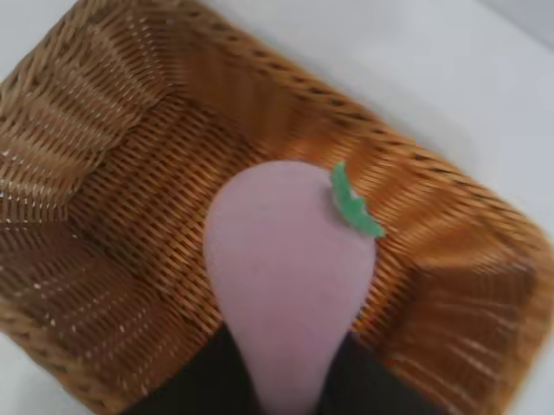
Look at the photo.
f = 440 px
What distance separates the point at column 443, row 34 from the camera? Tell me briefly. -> 34.3 centimeters from the camera.
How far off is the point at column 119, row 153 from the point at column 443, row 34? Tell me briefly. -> Looks like 25.6 centimeters.
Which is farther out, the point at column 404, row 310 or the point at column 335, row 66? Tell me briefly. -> My answer is the point at column 335, row 66.
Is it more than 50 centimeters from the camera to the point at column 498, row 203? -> No
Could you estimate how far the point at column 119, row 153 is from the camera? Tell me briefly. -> Roughly 30.4 centimeters from the viewpoint.
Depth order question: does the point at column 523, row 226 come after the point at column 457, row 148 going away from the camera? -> No
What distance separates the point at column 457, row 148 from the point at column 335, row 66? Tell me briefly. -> ~10.9 centimeters
